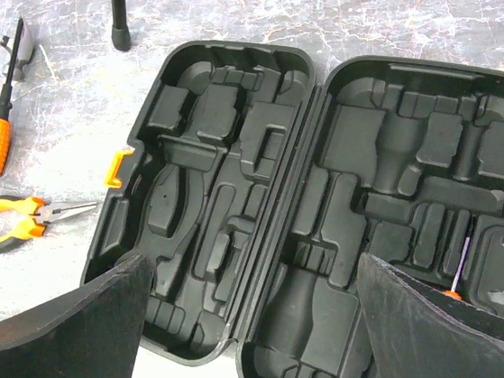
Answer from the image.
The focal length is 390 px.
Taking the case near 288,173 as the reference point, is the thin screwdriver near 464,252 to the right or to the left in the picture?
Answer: Right.
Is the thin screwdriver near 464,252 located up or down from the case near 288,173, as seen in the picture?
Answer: Down.
